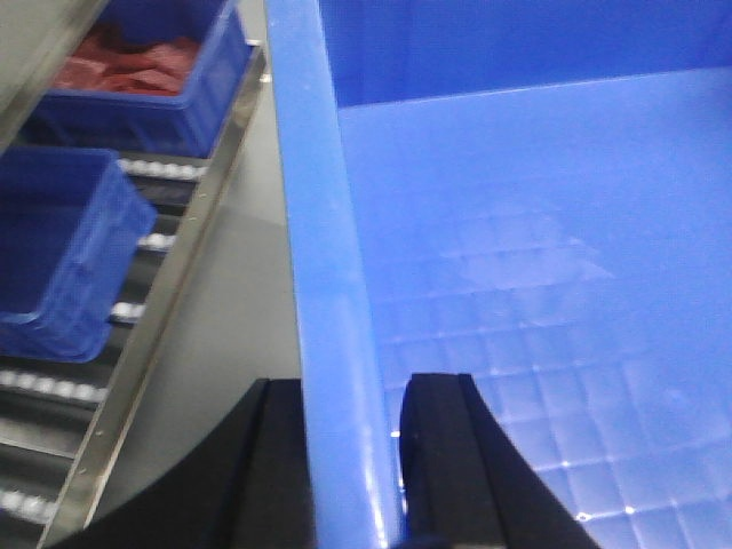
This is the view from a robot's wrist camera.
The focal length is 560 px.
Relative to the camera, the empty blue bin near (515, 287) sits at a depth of 0.293 metres.
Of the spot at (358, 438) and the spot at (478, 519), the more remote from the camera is the spot at (358, 438).
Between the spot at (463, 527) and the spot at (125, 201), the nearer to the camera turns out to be the spot at (463, 527).
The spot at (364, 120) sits 0.340 metres from the camera.
